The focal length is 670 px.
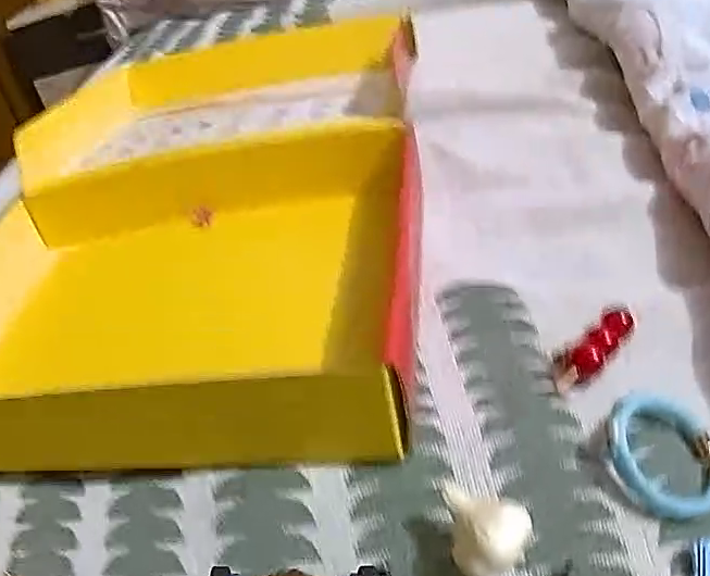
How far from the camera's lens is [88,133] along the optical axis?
61.8 centimetres

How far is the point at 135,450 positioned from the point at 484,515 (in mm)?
170

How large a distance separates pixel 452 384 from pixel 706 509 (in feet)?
0.448

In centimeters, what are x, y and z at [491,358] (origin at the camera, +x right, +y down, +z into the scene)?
(7.0, 3.4, 33.8)

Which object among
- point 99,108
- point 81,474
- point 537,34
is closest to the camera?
point 81,474

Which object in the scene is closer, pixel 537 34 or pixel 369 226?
pixel 369 226

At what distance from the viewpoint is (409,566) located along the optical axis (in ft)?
0.844

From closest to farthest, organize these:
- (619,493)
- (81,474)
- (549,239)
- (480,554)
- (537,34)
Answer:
(480,554) < (619,493) < (81,474) < (549,239) < (537,34)

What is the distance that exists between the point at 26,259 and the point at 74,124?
0.158 meters

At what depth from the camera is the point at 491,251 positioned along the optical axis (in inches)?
16.38

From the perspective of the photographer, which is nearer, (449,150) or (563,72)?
(449,150)

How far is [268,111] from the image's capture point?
0.563m

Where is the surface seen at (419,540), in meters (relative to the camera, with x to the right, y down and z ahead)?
(0.028, 0.104, 0.265)

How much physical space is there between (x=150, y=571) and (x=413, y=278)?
0.646 ft

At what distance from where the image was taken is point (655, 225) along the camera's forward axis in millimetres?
413

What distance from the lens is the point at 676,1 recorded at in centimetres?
50.9

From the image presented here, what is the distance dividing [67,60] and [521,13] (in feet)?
4.283

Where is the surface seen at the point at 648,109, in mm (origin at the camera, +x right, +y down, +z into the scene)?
(225, -145, 475)

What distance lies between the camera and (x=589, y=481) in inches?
10.82

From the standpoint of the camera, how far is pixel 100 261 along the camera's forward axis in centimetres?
50.0

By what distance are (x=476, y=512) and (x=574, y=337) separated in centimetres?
13.9

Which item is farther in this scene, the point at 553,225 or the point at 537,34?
the point at 537,34

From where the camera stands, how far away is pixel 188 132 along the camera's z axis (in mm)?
556
